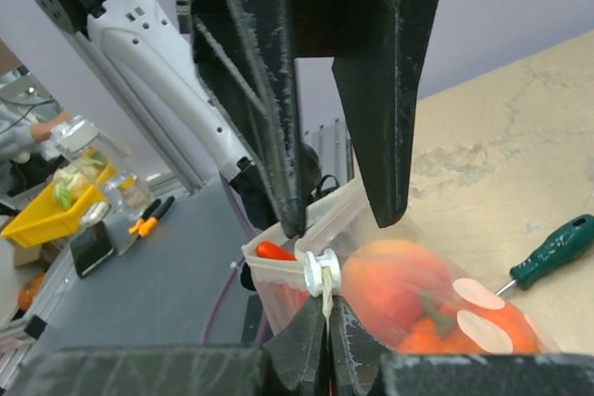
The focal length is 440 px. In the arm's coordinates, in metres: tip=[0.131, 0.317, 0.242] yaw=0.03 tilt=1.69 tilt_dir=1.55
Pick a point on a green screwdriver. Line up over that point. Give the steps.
Green screwdriver: pixel (572, 238)
Where the gripper would land: (326, 301)
Error right in the image ≈ 0.137 m
Error up in the image ≈ 0.177 m
Image right, in the arm's axes = (cos(yaw), sin(yaw)) = (cos(0.03), sin(0.03)) = (1.000, 0.030)
Image up, in the arm's axes = (-sin(yaw), cos(yaw)) = (-0.030, 1.000)
Move = error right * image right + error up * image up = 0.137 * (1.000, 0.030) + 0.177 * (-0.030, 1.000) = (0.132, 0.181) m
Goal = tip + move = (0.131, 0.317) + (0.132, 0.181) = (0.263, 0.498) m
Length of the move = sqrt(0.132^2 + 0.181^2) = 0.224 m
Already lined up (within 0.02 m)? 0.224 >= 0.02, so no
